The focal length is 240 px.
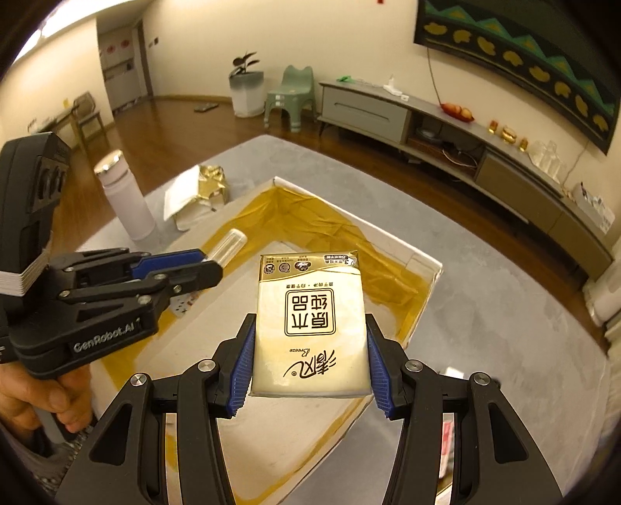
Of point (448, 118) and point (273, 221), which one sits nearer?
point (273, 221)

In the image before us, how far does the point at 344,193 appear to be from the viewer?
0.469 metres

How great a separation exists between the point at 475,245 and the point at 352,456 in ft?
1.381

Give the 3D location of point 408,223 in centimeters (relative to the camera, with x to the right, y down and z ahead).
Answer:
(18.9, -6.3, 41.9)

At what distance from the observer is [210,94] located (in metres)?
2.493

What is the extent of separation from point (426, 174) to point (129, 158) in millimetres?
2526

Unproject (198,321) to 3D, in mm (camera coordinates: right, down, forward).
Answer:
(-145, 86, 289)

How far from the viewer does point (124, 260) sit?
5.25 inches

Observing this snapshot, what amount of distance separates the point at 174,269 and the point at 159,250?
0.299m

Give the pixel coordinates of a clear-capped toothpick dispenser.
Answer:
(228, 243)

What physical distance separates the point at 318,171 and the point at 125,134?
10.723 ft

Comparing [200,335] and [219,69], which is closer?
[200,335]

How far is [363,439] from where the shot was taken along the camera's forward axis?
0.205m

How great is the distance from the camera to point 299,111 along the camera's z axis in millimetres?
1603

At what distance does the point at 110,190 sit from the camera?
28.7 centimetres

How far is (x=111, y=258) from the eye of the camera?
0.418 ft

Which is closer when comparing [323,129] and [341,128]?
[323,129]

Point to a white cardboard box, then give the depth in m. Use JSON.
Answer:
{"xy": [422, 264], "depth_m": 0.217}

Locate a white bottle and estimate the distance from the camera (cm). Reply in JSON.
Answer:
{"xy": [123, 198], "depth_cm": 31.3}

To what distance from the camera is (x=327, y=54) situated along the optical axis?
1.368 metres
